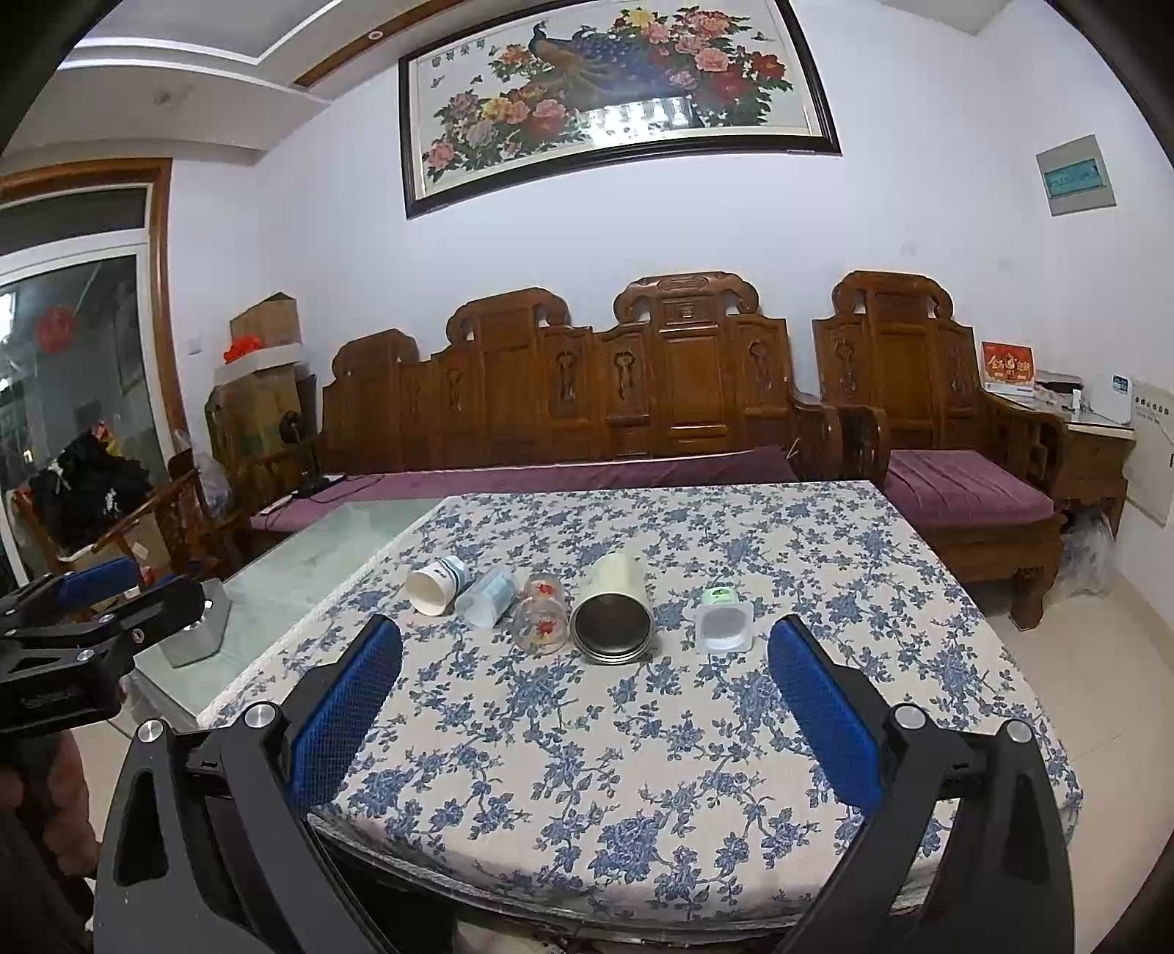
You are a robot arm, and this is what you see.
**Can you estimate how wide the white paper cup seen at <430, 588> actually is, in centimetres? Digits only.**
6.2

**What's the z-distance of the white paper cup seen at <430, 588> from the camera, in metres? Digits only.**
0.596

